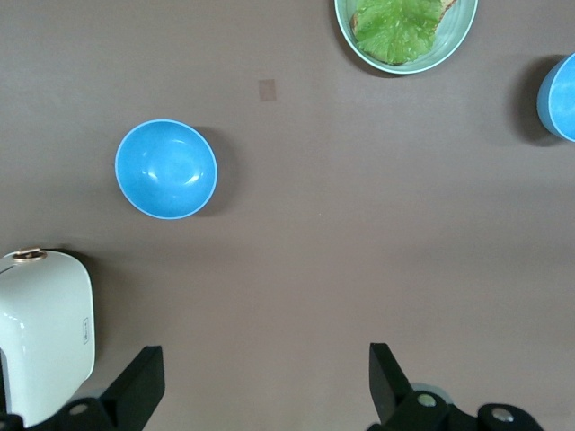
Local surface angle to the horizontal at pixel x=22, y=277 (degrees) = 87
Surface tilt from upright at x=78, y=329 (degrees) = 4
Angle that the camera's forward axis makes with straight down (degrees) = 12
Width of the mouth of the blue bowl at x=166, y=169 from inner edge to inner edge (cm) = 13
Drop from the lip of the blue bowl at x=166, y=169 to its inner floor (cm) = 5
